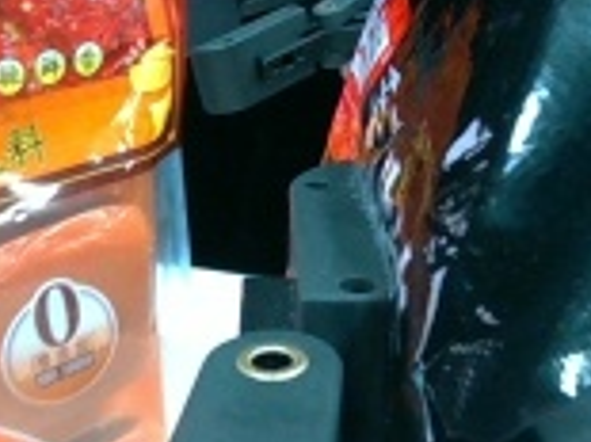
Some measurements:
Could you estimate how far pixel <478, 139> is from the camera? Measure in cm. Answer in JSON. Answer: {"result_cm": 7.4}
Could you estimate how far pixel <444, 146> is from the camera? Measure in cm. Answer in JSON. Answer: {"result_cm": 8.2}
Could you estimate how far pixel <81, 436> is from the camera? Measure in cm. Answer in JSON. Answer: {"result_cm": 24.0}
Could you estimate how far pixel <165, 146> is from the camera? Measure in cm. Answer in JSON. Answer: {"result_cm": 24.4}
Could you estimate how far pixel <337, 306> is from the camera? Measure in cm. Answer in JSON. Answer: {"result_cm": 8.7}
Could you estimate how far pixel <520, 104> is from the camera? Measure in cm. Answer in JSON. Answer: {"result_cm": 7.0}
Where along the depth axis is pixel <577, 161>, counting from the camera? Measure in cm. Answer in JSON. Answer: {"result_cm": 6.8}
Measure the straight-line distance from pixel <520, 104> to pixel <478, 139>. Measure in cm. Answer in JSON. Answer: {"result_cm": 0.6}
